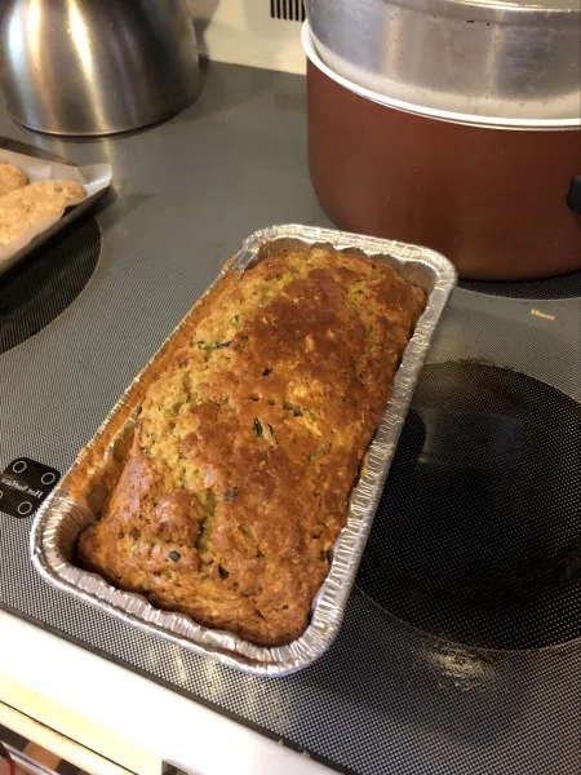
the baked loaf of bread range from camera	0.410 meters.
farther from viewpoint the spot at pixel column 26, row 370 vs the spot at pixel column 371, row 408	The spot at pixel column 26, row 370.
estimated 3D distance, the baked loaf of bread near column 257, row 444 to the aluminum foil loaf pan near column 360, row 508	0.051 meters.
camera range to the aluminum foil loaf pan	0.412 meters.
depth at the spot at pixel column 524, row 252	0.537 meters.
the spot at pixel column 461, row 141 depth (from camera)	0.485 meters.
